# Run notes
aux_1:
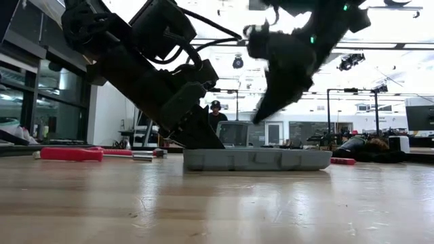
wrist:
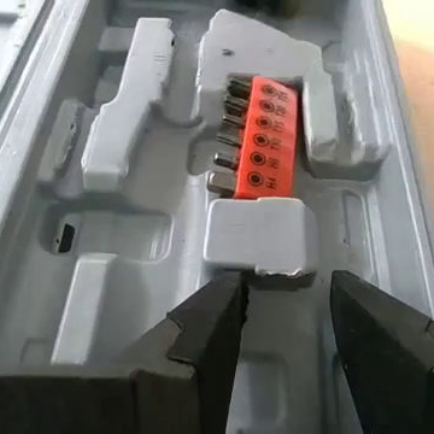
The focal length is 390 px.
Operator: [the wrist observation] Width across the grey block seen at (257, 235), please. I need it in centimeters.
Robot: 3.2 cm
